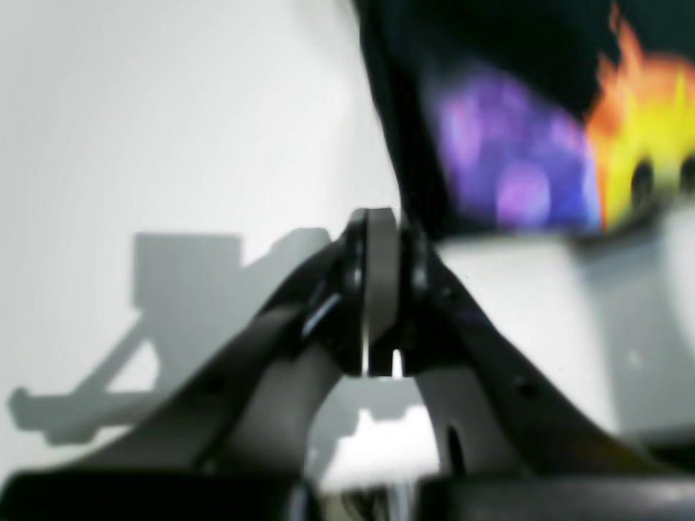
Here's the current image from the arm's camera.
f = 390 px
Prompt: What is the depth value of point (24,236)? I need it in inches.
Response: approximately 7.9 in

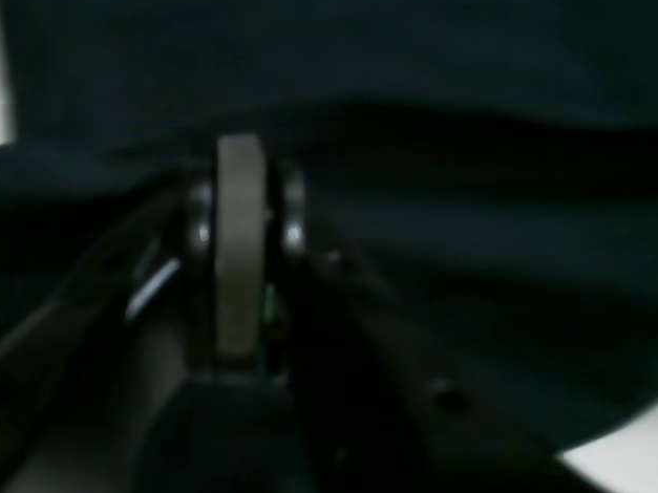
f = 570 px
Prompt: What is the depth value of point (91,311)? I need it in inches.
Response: approximately 2.9 in

